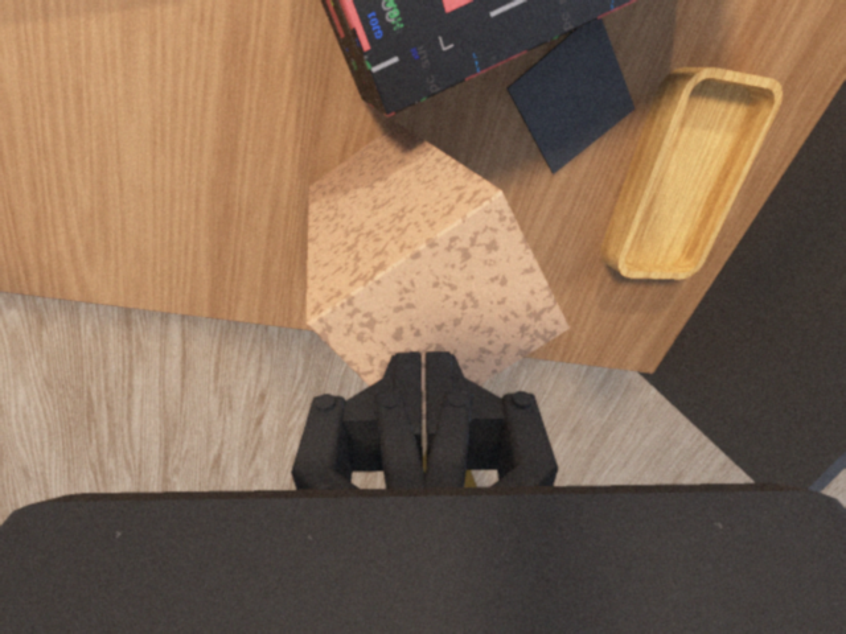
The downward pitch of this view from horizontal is 57 degrees.
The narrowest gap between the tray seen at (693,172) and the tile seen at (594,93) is 15 mm.
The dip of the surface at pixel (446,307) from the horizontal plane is 0 degrees.
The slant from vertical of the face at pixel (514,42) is 90 degrees.
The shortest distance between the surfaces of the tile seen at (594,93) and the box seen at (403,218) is 74 mm.
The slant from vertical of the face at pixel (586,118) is 90 degrees.
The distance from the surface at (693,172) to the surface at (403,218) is 308 mm.
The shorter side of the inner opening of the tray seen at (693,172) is 76 mm.
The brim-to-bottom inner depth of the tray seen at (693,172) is 20 mm.
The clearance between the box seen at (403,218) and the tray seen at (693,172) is 149 mm.
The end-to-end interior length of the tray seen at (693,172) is 144 mm.
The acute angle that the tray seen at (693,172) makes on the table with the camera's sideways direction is 82 degrees.
